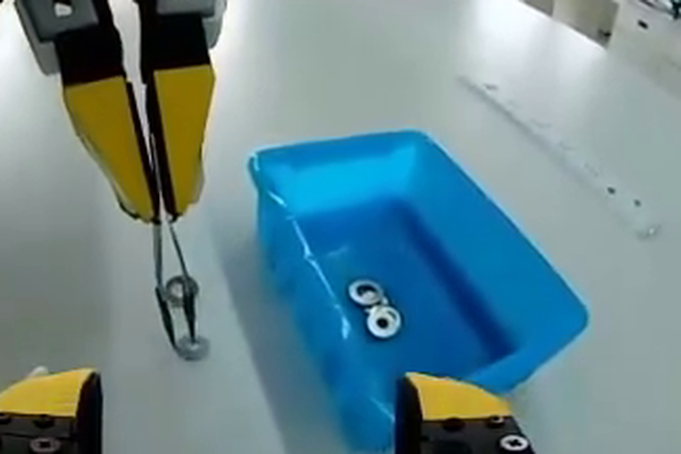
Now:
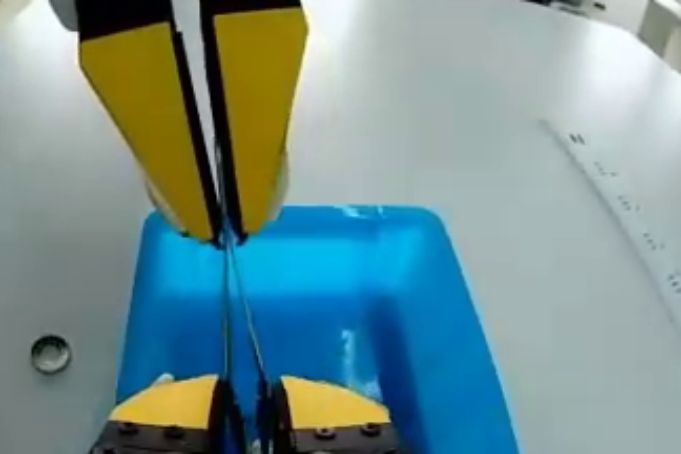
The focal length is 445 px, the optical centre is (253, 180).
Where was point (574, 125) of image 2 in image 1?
[484, 77]
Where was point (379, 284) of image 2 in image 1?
[389, 191]
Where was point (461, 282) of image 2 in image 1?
[450, 165]
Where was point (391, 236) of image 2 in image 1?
[394, 153]
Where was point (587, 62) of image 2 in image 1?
[484, 29]
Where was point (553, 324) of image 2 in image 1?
[508, 203]
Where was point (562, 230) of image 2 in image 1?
[494, 148]
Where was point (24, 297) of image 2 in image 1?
[131, 258]
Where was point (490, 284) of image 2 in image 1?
hidden
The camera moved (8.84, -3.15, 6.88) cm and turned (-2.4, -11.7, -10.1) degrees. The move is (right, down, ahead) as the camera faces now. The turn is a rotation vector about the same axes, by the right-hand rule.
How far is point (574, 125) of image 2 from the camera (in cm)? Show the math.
In image 1: (484, 77)
Lens distortion: too large to triangulate
Estimated depth ≈ 34.9 cm
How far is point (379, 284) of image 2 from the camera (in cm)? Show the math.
In image 1: (389, 191)
Lens distortion: small
With the camera's turn undone = (389, 191) rotated by (2.4, 11.7, 10.1) degrees = (493, 207)
Shift in x = 493 - 379 = 114 px
Pixels from centre = 493 - 253 = 240 px
Depth = (focal length × move right - pixels from centre × move ahead) / shift = (445 × 8.84 - 240 × 6.88) / 114 = (3933.8 - 1651.2) / 114 = 2282.6 / 114 = 20.0 cm
